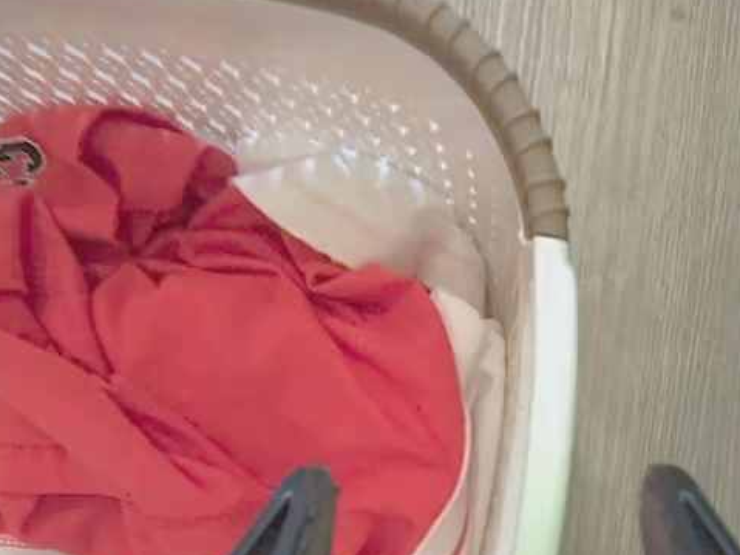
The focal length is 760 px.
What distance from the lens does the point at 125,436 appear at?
26.9 cm

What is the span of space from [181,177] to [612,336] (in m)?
0.181

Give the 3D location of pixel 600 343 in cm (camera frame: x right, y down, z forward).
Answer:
(9.7, 2.8, 31.0)

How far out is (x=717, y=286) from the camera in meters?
0.299

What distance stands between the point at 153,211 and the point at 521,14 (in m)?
0.170

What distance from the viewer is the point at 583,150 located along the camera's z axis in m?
0.318

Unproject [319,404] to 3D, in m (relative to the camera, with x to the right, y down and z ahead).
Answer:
(-0.017, 0.044, 0.267)

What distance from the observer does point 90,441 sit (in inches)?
10.54

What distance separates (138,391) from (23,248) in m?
0.068

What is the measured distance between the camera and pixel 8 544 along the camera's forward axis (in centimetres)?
30.0

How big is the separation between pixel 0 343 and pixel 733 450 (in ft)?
0.917

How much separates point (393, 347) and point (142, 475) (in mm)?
95

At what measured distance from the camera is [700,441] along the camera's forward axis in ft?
0.970

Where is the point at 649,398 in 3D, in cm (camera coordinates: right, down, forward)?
(11.6, 5.0, 30.2)

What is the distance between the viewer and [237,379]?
0.899 ft

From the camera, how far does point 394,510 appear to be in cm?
25.6

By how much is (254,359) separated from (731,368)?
190 mm

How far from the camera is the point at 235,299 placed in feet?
0.921
